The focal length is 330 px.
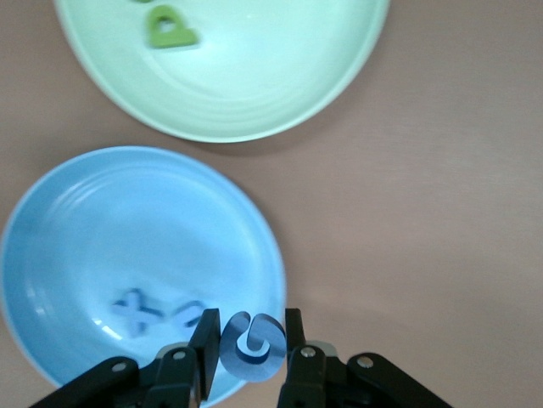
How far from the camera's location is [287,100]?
22.2 centimetres

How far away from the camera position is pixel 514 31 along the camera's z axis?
8.70 inches

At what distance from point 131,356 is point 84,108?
7.52 inches

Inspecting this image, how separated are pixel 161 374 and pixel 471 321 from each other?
245mm

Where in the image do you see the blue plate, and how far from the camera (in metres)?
[86, 221], 0.241 metres

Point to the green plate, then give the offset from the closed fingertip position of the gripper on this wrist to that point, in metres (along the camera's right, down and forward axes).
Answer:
(255, 85), offset (-0.001, -0.143, 0.064)

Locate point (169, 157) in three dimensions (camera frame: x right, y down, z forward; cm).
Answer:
(-7.0, -3.2, 22.1)

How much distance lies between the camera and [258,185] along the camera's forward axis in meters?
0.241

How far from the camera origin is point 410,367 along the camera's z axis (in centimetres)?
26.1

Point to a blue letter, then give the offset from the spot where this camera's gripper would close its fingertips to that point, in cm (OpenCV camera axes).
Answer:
(252, 344), offset (0.2, -0.1, -2.7)

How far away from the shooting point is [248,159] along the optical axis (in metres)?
0.238

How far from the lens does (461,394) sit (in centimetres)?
26.4

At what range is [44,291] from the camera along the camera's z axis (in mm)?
243

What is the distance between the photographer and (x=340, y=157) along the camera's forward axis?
236 millimetres

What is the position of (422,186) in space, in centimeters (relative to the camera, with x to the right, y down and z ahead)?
(10.9, -1.4, 23.8)

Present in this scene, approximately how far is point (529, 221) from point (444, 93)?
115mm

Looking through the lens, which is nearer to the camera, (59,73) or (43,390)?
(59,73)

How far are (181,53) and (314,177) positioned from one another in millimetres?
126

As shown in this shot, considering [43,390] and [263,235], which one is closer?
[263,235]

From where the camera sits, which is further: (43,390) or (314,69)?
(43,390)
